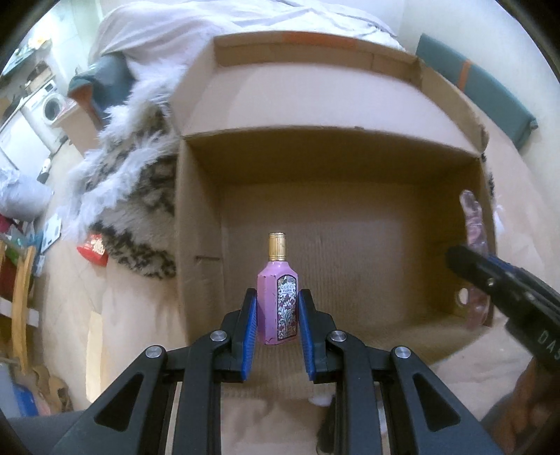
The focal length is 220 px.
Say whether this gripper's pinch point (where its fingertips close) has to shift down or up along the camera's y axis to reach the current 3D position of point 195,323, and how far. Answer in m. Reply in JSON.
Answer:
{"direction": "down", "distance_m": 0.023}

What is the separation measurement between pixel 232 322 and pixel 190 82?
0.595 ft

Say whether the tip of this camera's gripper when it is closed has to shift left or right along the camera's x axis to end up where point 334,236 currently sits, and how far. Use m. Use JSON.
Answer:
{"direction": "right", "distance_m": 0.060}

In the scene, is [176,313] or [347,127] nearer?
[347,127]

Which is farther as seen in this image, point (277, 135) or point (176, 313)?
point (176, 313)

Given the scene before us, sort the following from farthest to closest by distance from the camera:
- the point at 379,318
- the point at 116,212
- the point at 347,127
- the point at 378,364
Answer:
the point at 379,318, the point at 116,212, the point at 347,127, the point at 378,364

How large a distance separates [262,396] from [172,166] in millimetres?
212

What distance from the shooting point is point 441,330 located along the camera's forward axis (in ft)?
0.541

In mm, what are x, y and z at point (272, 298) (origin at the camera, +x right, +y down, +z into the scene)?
(-3, 29, 102)

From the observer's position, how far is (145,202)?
0.187 meters

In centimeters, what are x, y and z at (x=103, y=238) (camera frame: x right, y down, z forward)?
(-22.7, 0.1, 21.4)

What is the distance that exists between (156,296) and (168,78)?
239mm

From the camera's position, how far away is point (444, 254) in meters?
0.212

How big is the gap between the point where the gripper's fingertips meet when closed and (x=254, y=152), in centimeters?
10.5

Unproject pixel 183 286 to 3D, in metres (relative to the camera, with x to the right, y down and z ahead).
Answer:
(-0.057, 0.029, 0.120)

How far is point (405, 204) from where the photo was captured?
0.232m

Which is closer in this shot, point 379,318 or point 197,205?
point 197,205

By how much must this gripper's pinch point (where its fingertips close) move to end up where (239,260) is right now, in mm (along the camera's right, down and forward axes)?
(-40, -11, 91)

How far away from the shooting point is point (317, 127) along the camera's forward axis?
0.130 metres

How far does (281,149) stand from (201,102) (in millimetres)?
85

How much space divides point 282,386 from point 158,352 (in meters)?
0.101

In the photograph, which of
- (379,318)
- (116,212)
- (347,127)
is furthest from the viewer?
(379,318)

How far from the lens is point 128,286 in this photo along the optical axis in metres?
0.228

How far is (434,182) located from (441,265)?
0.108 metres

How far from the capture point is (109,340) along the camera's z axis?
195mm

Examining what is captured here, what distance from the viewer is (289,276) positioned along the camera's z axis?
0.357 ft

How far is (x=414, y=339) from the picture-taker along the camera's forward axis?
0.544ft
